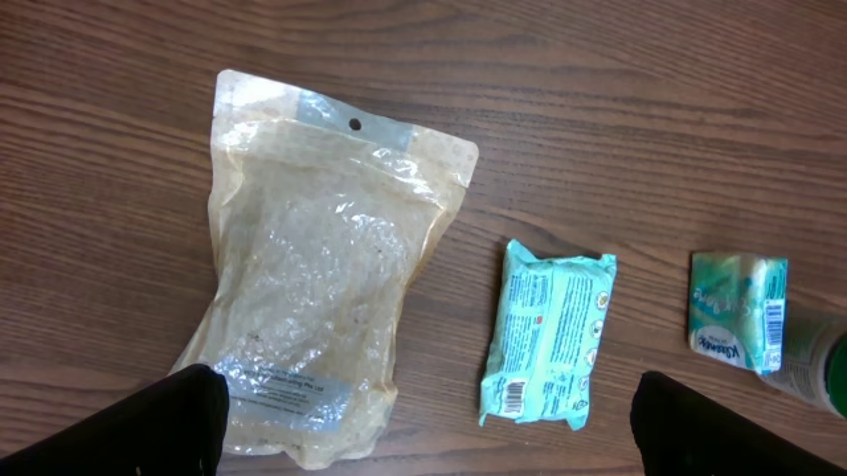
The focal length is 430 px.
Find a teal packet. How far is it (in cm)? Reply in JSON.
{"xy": [557, 290], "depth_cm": 28.0}
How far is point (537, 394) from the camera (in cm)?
29.5
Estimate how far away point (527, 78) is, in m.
0.294
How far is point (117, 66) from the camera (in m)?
0.258
